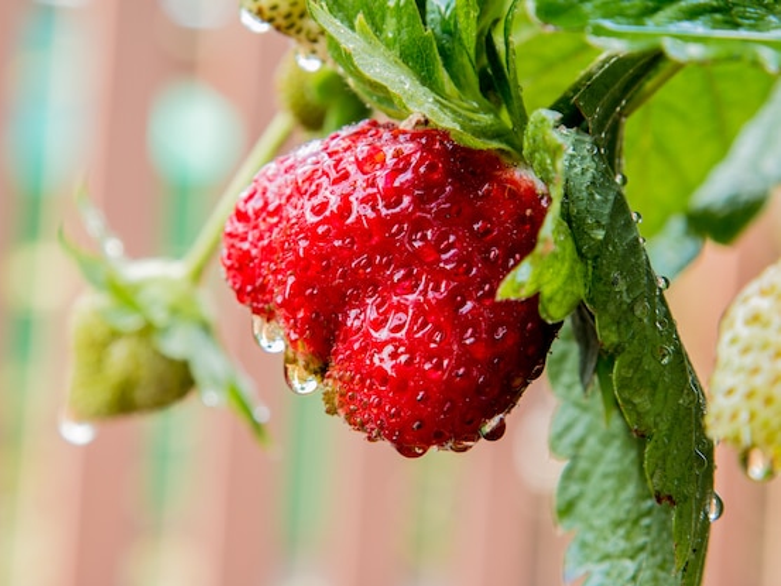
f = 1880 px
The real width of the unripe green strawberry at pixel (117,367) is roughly 1.7 centimetres.
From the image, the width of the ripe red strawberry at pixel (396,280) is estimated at 3.6 centimetres.
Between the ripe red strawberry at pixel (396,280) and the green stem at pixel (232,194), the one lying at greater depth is the green stem.
